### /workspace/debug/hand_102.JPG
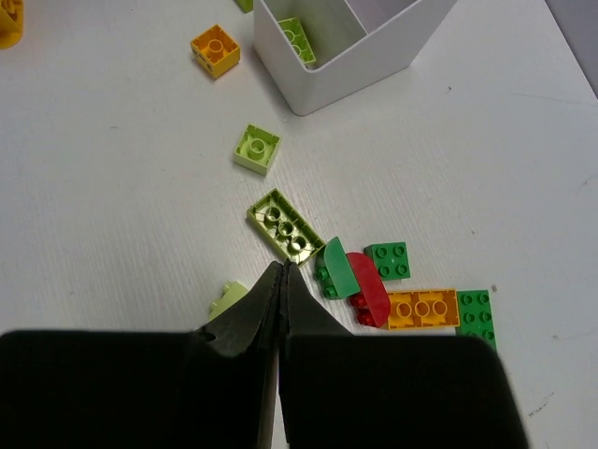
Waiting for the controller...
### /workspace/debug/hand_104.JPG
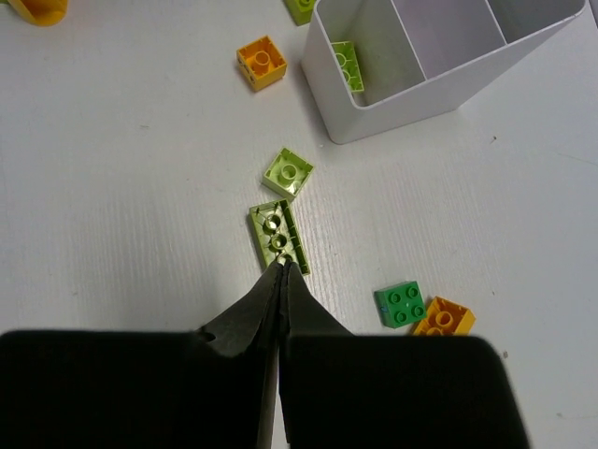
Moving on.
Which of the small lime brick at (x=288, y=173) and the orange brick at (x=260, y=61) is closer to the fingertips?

Closest is the small lime brick.

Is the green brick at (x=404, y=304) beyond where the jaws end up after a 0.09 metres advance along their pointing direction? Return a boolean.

False

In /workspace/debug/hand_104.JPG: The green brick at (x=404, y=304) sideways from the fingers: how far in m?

0.092 metres to the right to line up with the green brick at (x=404, y=304).

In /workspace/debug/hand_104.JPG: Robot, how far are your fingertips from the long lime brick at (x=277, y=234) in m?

It's 0.143 metres.

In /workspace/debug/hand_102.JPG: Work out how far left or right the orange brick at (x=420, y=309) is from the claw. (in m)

Maybe 0.111 metres to the right.

